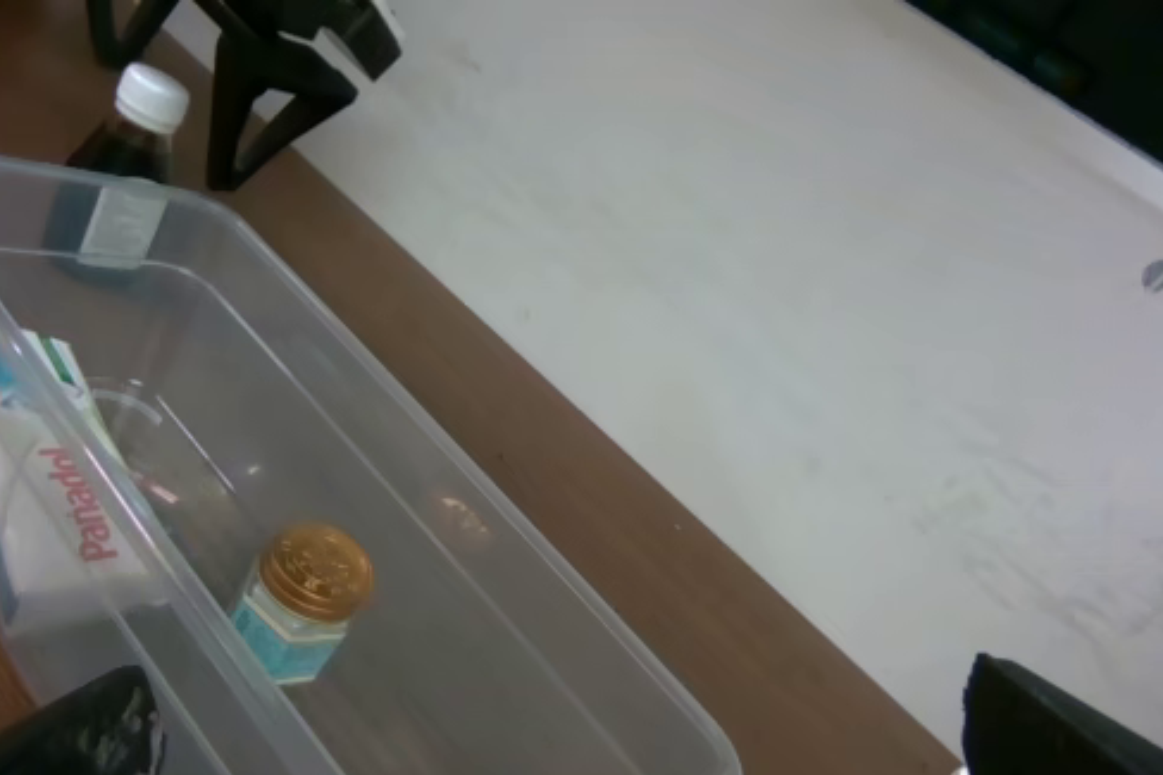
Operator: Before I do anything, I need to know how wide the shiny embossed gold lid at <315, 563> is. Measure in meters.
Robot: My estimate is 0.038 m.
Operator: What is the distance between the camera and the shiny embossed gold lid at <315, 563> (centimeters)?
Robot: 27.7 cm or so.
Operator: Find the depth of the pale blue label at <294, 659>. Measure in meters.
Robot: Approximately 0.281 m.
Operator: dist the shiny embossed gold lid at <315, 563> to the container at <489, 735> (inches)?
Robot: About 3.8 in, straight-line.
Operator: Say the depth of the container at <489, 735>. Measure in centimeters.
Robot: That's 30.0 cm.
